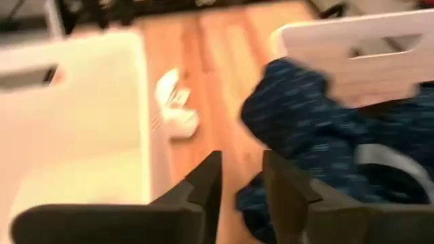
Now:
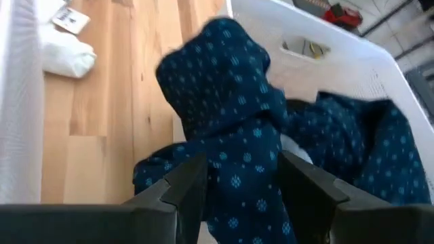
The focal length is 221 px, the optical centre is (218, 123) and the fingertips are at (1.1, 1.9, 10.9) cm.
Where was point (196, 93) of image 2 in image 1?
[270, 126]
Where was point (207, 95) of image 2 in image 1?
[279, 125]
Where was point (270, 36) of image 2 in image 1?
[337, 52]
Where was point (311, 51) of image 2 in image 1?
[392, 46]
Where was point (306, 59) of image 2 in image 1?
[392, 55]
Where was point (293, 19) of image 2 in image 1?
[358, 27]
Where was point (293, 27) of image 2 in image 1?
[362, 33]
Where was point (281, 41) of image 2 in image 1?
[349, 51]
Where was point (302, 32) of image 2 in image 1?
[375, 33]
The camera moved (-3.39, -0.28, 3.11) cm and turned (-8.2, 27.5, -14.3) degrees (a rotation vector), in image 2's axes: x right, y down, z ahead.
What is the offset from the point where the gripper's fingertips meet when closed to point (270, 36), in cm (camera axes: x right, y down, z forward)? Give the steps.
Same point in image 1: (337, 52)
Lens distortion: small
With the camera's turn undone = (337, 52) rotated by (8.2, -27.5, 14.3) degrees = (240, 45)
Parallax in x = 240 - 270 = -30 px
Pixels from centre = 240 - 218 = 22 px
Depth = (focal length × move right - pixels from centre × move ahead) / parallax = (221 × (-3.39) - 22 × 3.11) / (-30) = (-749.19 - 68.42) / (-30) = -817.61 / (-30) = 27.3 cm
Right of the camera = (x - centre x) × depth / focal length = (270 - 218) × 27.3 / 221 = 6.4 cm
Down from the camera = (y - centre y) × depth / focal length = (36 - 123) × 27.3 / 221 = -10.7 cm
From the fingertips = (right, down, depth) - fingertips = (6.4, -10.7, 27.3) - (1.1, 1.9, 10.9) = (5.3, -12.6, 16.4) cm
Between the fingers? no
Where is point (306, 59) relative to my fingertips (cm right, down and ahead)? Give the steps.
Same point in image 1: (392, 55)
Lens distortion: small
With the camera's turn undone = (392, 55) rotated by (8.2, -27.5, 14.3) degrees = (276, 64)
Parallax in x = 276 - 306 = -30 px
Pixels from centre = 276 - 218 = 58 px
Depth = (focal length × move right - pixels from centre × move ahead) / parallax = (221 × (-3.39) - 58 × 3.11) / (-30) = (-749.19 - 180.38) / (-30) = -929.57 / (-30) = 31.0 cm
Right of the camera ≈ 12.5 cm
Down from the camera ≈ -9.0 cm
From the fingertips = (right, down, depth) - fingertips = (12.5, -9.0, 31.0) - (1.1, 1.9, 10.9) = (11.4, -10.9, 20.1) cm
Between the fingers? no
